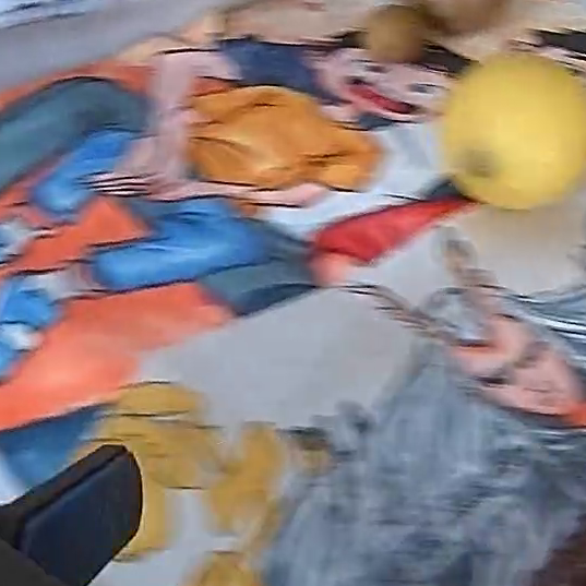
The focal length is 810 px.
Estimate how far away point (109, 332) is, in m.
0.215
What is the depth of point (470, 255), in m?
0.265
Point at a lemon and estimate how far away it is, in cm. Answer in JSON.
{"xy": [518, 131], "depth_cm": 26.0}
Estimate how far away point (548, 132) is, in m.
0.263
